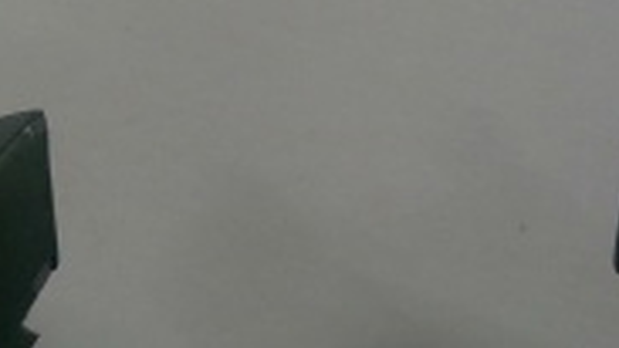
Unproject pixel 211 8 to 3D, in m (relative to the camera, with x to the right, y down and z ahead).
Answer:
(-0.023, -0.038, 0.167)

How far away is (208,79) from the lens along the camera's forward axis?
0.16 meters

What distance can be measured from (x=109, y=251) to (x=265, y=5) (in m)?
0.07

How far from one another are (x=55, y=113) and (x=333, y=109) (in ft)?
0.19

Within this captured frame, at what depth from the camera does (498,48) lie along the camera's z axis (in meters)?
0.17

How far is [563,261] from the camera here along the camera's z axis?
0.498 ft

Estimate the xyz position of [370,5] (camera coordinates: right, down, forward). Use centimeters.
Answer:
(1.4, -4.0, 17.3)

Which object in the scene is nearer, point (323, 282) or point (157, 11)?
point (323, 282)

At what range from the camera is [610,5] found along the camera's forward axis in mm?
182

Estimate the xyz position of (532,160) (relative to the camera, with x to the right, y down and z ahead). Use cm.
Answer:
(4.8, -0.3, 16.1)

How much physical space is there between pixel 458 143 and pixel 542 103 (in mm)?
23

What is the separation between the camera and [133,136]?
150mm

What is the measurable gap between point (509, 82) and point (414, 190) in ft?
0.12

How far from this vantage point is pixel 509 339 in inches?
5.65

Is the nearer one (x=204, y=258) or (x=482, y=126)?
(x=204, y=258)

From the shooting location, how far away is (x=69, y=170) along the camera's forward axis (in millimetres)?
145

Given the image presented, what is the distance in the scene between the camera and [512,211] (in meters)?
0.15

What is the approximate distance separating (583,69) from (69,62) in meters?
0.12

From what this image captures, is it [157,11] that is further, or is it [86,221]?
[157,11]

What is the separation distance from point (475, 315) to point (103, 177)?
7.7 centimetres

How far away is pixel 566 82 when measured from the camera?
0.558 feet
